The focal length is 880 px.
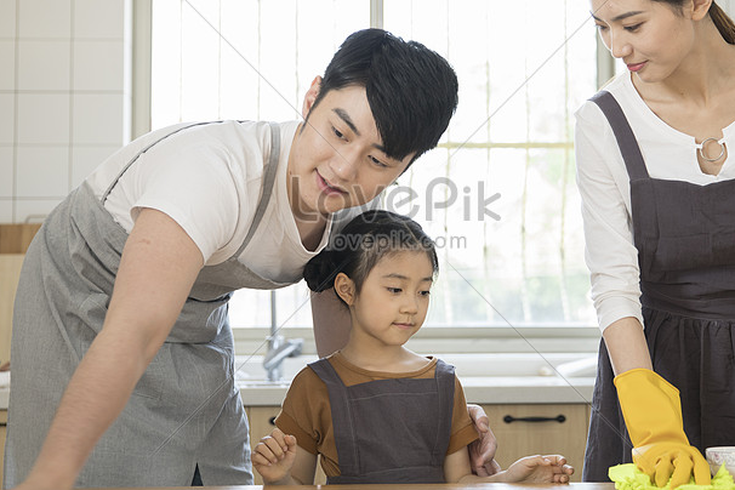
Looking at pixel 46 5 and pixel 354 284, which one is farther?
pixel 46 5

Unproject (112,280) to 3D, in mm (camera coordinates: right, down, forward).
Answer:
(-312, 43, 1092)

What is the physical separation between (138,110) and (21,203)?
0.40 m

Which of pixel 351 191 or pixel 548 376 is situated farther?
pixel 548 376

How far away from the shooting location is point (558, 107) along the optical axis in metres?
2.55

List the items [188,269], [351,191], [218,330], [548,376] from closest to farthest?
[188,269], [351,191], [218,330], [548,376]

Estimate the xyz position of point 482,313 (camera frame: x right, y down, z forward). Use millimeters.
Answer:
(329, 196, 2527)

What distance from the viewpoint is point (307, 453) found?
126 centimetres

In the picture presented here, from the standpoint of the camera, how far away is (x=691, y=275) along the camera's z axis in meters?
1.14

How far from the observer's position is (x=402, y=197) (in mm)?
1460

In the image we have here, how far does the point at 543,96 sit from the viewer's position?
2.55 m

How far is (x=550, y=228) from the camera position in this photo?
2513 mm

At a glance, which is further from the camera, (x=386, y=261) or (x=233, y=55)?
(x=233, y=55)

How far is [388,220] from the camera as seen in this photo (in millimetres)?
1350

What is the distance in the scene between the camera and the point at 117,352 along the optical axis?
28.7 inches

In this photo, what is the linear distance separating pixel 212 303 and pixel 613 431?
1.83 feet

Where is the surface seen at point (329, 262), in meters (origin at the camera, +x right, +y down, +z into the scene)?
(-0.06, 0.03, 1.32)

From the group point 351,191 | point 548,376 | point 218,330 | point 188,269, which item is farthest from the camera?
point 548,376

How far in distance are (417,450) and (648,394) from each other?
0.41 metres

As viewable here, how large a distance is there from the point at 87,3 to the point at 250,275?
160 centimetres

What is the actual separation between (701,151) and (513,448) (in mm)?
956

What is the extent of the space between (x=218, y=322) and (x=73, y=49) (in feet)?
4.80

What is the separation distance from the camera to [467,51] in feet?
8.32
